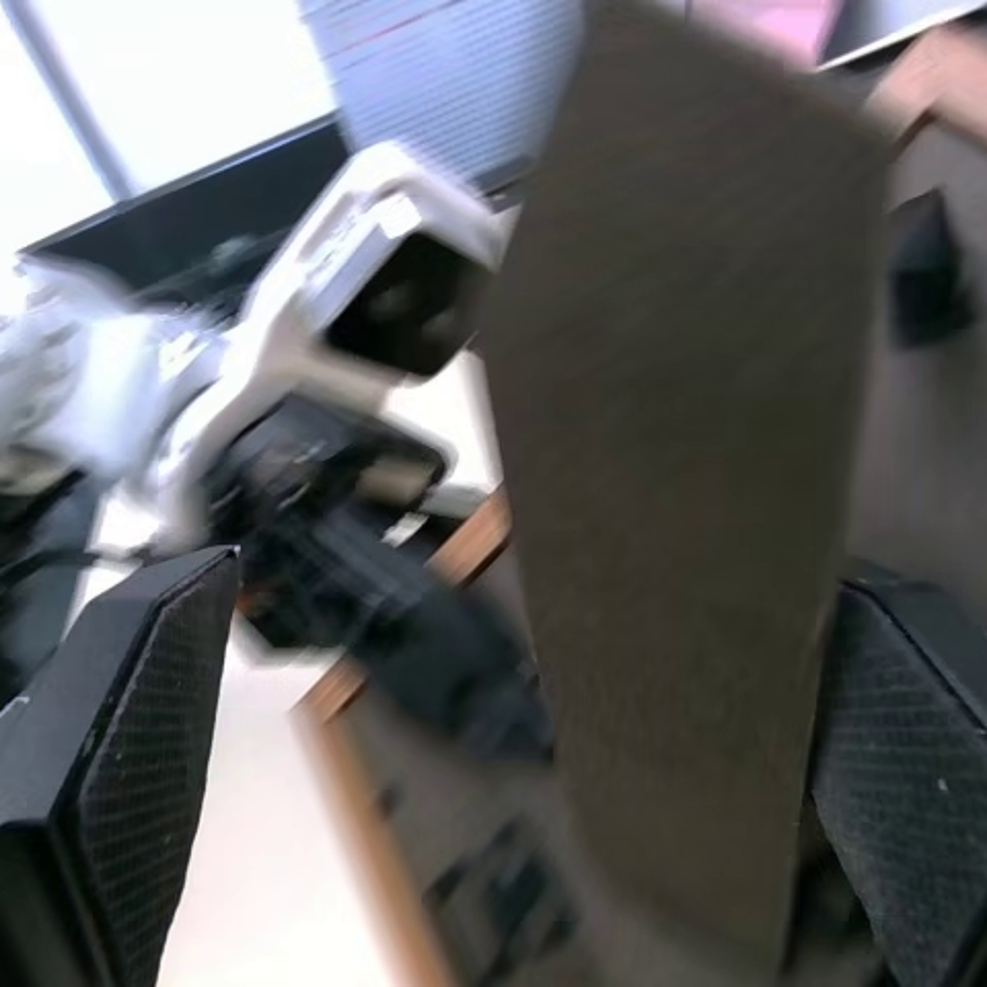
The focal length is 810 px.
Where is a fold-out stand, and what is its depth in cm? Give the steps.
Pixel: (679, 455)
Edges: (502, 465), (845, 511)
Apparent size = √((845 - 502)² + (511 - 465)²) = 346 px
Physical size ≈ 3.3 cm
Distance from the camera = focal length × physical size / apparent size = 810 × 3.3 / 346 = 7.7 cm
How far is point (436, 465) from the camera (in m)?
0.194
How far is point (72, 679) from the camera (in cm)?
6.9
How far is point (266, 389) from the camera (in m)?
0.193
